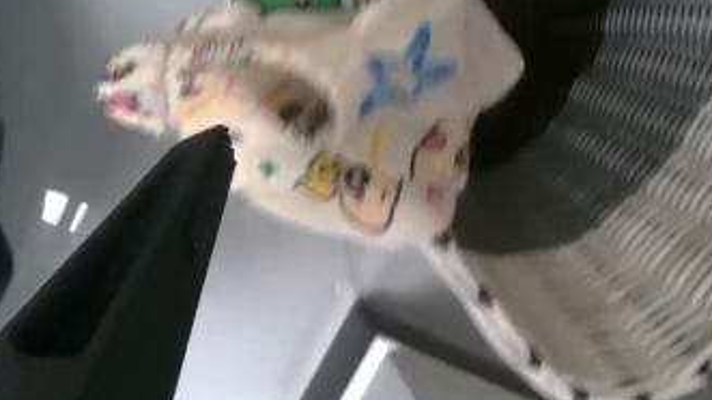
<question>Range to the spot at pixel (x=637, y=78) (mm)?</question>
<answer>501 millimetres</answer>
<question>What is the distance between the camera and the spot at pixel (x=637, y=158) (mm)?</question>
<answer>456 millimetres</answer>
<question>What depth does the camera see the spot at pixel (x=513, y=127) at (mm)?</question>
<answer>608 millimetres</answer>
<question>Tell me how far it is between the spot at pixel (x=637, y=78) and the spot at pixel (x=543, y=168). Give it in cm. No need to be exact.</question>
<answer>10 centimetres</answer>
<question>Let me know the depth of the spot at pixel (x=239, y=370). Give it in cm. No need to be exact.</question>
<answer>75 centimetres</answer>
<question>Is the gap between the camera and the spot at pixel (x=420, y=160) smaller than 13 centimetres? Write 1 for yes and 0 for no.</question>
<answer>0</answer>
